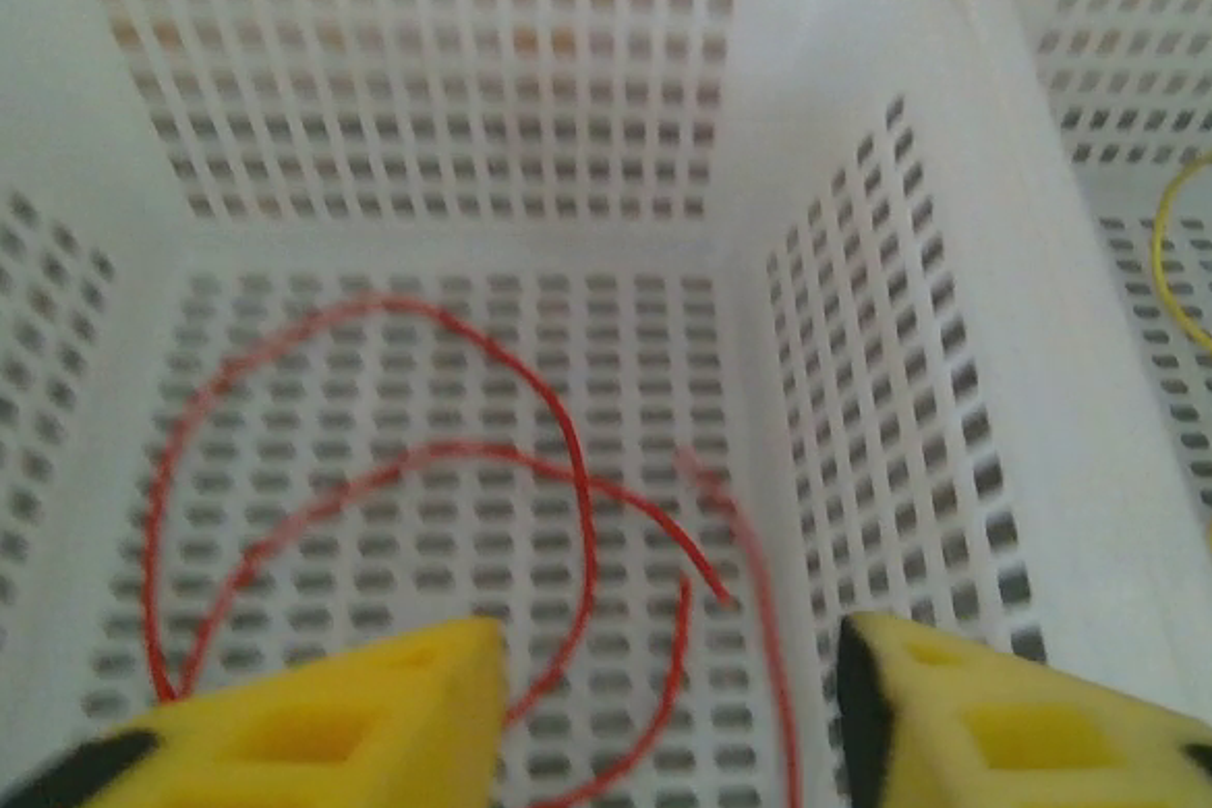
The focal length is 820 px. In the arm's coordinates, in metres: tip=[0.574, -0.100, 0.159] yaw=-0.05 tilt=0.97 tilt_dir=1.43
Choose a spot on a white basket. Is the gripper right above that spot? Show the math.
White basket: at (684, 146)
Going straight down, the gripper lands at: (605, 744)
Error right in the picture ≈ 0.016 m
Error up in the picture ≈ 0.162 m
Picture right, in the arm's axes = (cos(yaw), sin(yaw)) = (cos(-0.05), sin(-0.05)) = (0.999, -0.050)
Picture up, in the arm's axes = (-sin(yaw), cos(yaw)) = (0.050, 0.999)
Move = error right * picture right + error up * picture up = 0.016 * (0.999, -0.050) + 0.162 * (0.050, 0.999) = (0.024, 0.161) m
Target = tip + move = (0.574, -0.100) + (0.024, 0.161) = (0.598, 0.061) m
Distance to move = sqrt(0.024^2 + 0.161^2) = 0.163 m
Lined up (within 0.02 m)? 0.163 >= 0.02, so no
